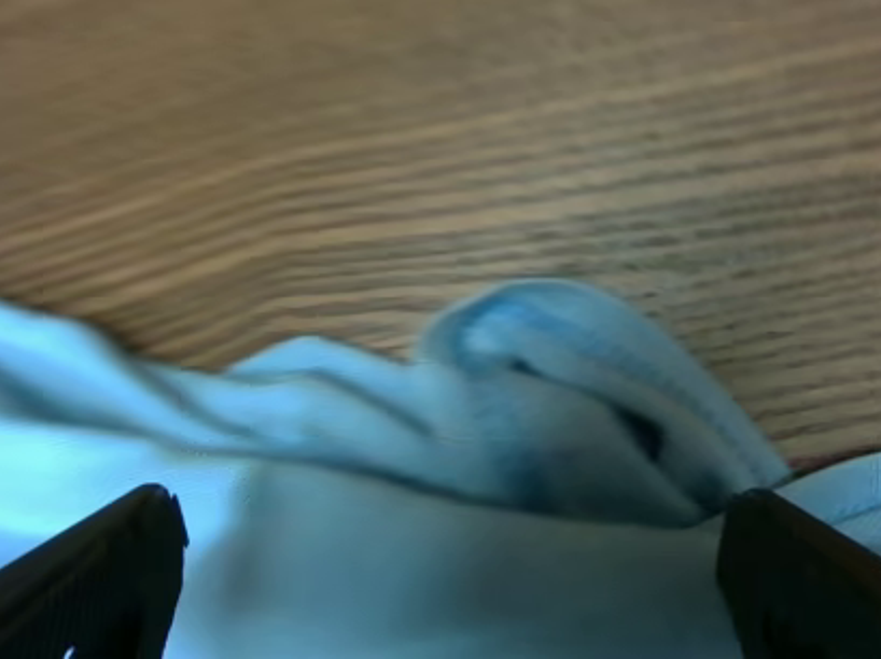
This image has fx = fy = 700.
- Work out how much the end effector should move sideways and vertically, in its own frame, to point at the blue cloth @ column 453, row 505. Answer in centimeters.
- 0.1 centimeters to the right, then 2.6 centimeters down
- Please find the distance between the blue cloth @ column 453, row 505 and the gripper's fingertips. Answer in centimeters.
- 4.0 centimeters
